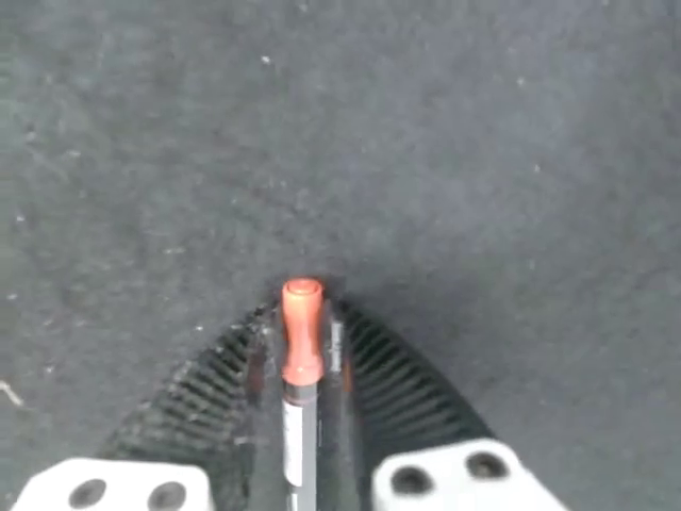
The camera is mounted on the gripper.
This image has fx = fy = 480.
> the camera and the spot at pixel (541, 245) less than 0.07 m apart?
A. No B. Yes
A
> If I'm looking through this camera, how far away is the pen at (303, 357)?
A. 0.120 m B. 0.255 m
A
> is the camera less than 0.07 m away from the spot at pixel (652, 315)
A. No B. Yes
A
> How far is the spot at pixel (76, 217) from where the picture was taken?
A. 0.060 m B. 0.108 m
B
> What's the distance to the spot at pixel (103, 360) from the camera position?
A. 0.194 m B. 0.125 m
B
> In this picture, how far from the camera is the spot at pixel (572, 345)?
A. 0.129 m B. 0.092 m
A
